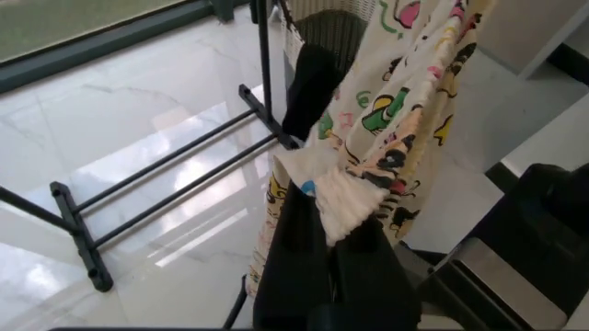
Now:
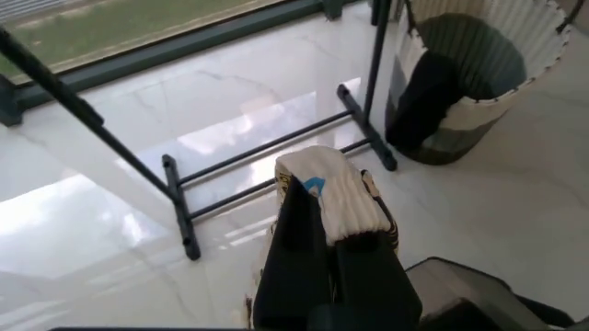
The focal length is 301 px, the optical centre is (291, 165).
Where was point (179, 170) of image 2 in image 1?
[75, 196]
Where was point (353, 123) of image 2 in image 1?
[259, 121]
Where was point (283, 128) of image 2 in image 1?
[189, 135]
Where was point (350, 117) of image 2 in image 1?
[254, 115]
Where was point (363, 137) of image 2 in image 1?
[270, 133]
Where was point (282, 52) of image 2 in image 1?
[177, 59]
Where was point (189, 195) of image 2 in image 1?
[90, 222]
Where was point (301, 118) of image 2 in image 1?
[206, 122]
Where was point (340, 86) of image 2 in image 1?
[241, 87]
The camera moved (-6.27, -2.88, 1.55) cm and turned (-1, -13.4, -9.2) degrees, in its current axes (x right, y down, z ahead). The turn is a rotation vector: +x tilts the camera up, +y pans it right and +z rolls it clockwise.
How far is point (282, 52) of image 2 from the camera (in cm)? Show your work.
In image 1: (177, 59)
Lens distortion: small
Corrected for the turn = (177, 59) rotated by (1, 13.4, 9.2) degrees = (269, 48)
Disparity in x = 269 - 282 = -13 px
Pixels from centre = 269 - 291 = -22 px
Depth = (focal length × move right - pixels from centre × move ahead) / disparity = (301 × (-6.27) - (-22) × 1.55) / (-13) = (-1887.27 - (-34.1)) / (-13) = -1853.17 / (-13) = 142.6 cm
